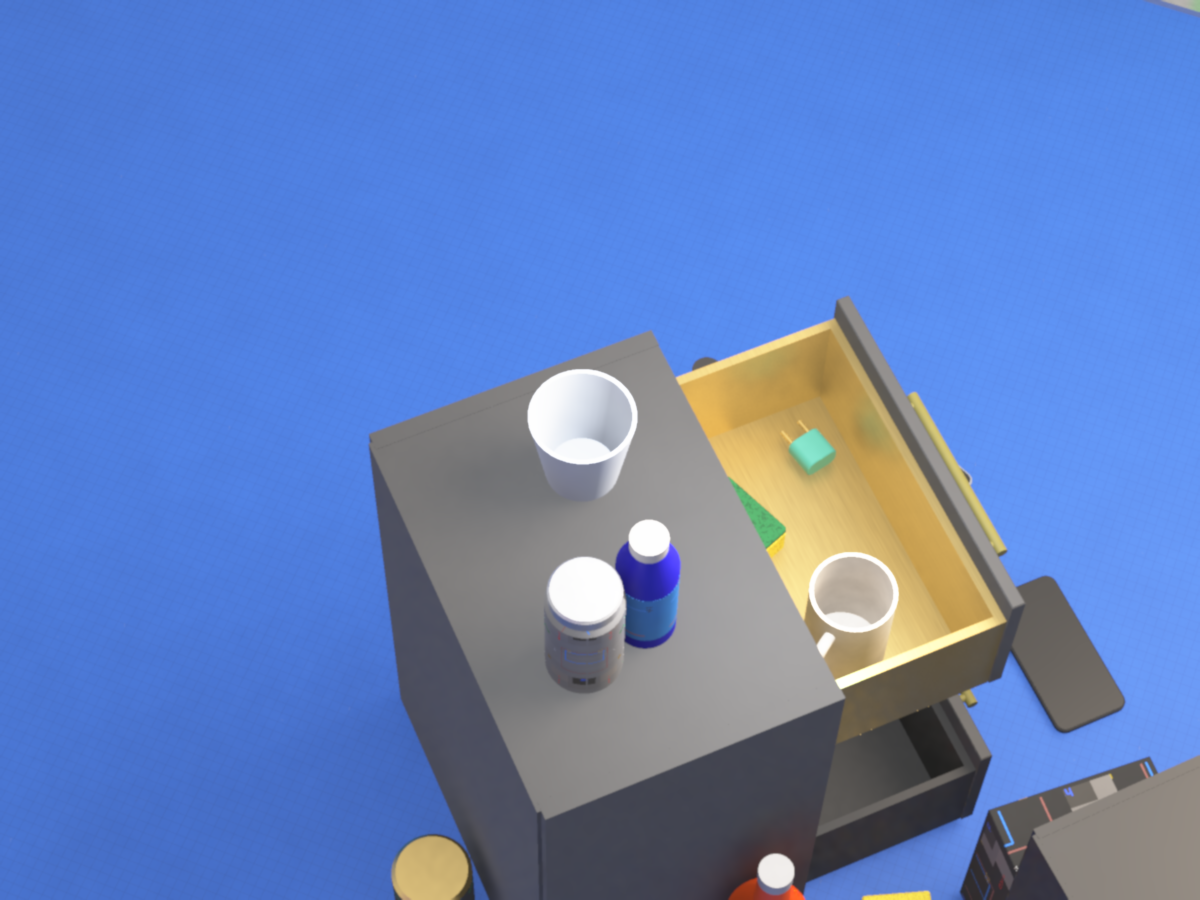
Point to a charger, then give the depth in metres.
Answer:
(810, 449), 2.422 metres

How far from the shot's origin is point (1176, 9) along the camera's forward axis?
3.133m

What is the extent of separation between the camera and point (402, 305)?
2.926 meters

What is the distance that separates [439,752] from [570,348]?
535 millimetres

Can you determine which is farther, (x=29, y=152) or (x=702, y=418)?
(x=29, y=152)

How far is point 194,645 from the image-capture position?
272.6 cm

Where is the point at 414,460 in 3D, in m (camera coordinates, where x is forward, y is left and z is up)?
(2.252, 0.152, -0.009)

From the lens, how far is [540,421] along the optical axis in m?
2.204

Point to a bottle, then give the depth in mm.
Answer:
(649, 585), 2080 mm

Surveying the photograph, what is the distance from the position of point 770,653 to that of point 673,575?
0.131 meters

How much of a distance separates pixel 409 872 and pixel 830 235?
35.02 inches

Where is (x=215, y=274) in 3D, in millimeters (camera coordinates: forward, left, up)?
(2943, 412, 188)

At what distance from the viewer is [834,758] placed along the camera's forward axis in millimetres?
2653

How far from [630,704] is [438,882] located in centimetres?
43.0

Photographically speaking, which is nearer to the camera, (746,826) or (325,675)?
(746,826)

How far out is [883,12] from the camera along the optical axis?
3.129 m

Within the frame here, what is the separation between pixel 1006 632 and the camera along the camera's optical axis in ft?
7.386

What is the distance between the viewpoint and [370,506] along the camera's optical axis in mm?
2806
